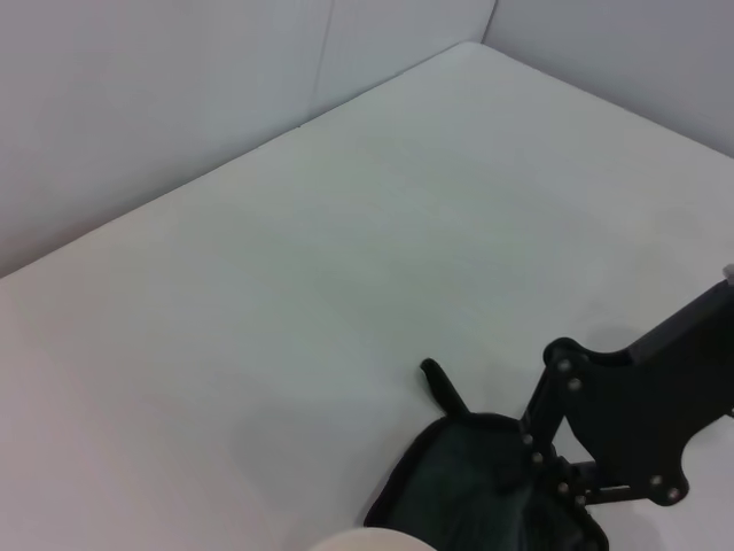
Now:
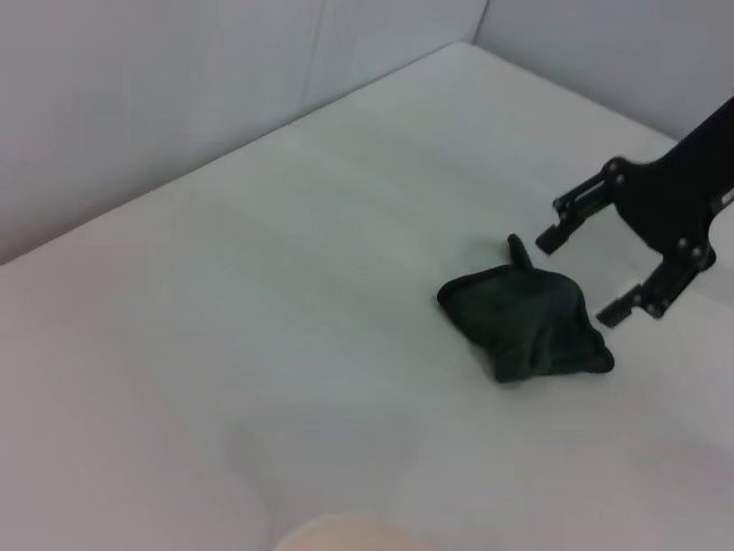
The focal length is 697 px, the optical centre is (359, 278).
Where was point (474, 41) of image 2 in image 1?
[483, 40]
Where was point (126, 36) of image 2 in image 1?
[132, 39]
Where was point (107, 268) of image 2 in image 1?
[114, 276]
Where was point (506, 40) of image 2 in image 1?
[516, 39]
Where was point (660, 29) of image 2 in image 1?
[673, 25]
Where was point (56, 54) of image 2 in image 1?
[61, 59]
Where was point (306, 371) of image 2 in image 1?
[319, 380]
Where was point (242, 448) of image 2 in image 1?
[254, 461]
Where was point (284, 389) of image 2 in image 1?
[297, 399]
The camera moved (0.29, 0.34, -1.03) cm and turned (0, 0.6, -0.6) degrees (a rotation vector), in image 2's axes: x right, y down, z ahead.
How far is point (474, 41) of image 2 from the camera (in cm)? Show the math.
Match in image 1: (483, 40)
Lens distortion: small
With the camera's turn undone = (483, 40) rotated by (0, -0.6, 0.6) degrees = (478, 42)
Shift in x = 478 - 474 = 4 px, too small to triangulate
Estimated depth: about 95.1 cm
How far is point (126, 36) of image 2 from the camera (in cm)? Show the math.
Match in image 1: (132, 39)
Lens distortion: small
With the camera's turn undone = (132, 39) rotated by (0, -0.6, 0.6) degrees = (126, 36)
Shift in x = 126 - 126 = 0 px, too small to triangulate
Estimated depth: about 41.5 cm
